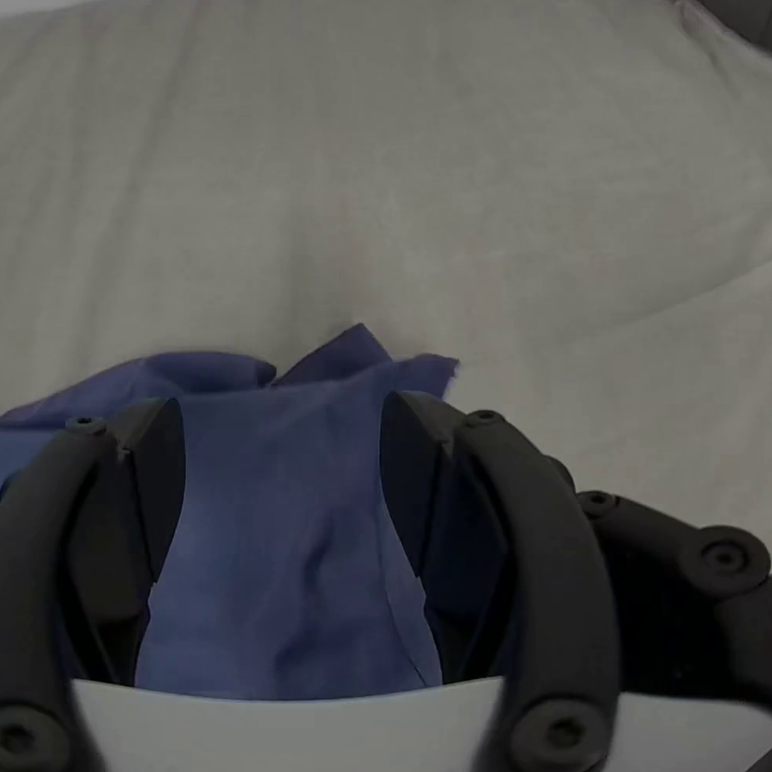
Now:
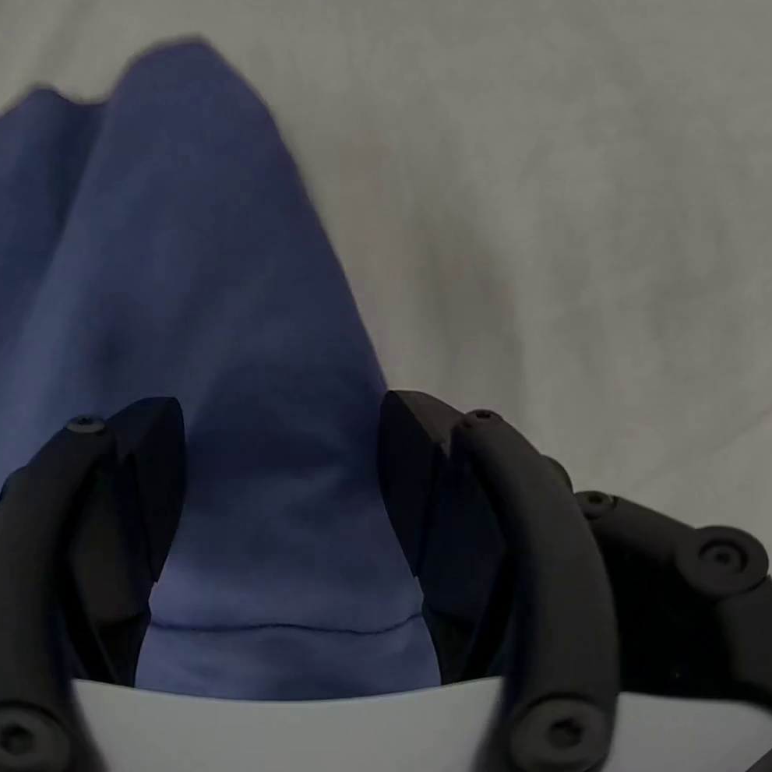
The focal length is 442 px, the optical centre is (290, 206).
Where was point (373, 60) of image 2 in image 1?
[338, 145]
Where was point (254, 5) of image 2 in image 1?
[273, 115]
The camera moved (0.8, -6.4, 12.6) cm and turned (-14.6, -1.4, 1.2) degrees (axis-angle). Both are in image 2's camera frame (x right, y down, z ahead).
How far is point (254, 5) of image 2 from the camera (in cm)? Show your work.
Match in image 1: (273, 115)
Lens distortion: too large to triangulate
Estimated depth ≈ 18.1 cm
